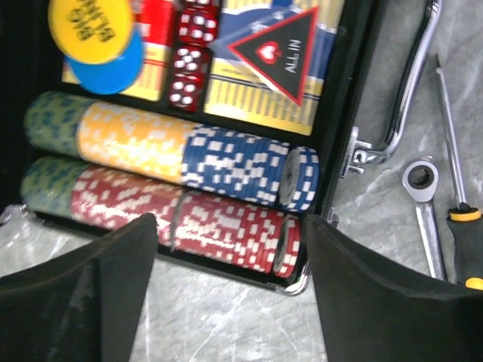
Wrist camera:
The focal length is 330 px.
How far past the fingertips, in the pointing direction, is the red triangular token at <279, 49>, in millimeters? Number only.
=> 87
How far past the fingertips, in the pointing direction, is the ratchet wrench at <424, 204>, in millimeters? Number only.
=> 45
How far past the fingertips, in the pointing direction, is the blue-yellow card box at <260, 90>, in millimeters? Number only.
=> 82
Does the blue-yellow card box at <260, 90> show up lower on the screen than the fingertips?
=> no
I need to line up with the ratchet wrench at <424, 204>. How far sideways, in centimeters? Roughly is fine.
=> 13 right
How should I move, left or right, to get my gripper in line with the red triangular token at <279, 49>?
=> right
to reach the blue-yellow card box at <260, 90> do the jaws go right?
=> yes
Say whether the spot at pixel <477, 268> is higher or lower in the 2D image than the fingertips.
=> lower
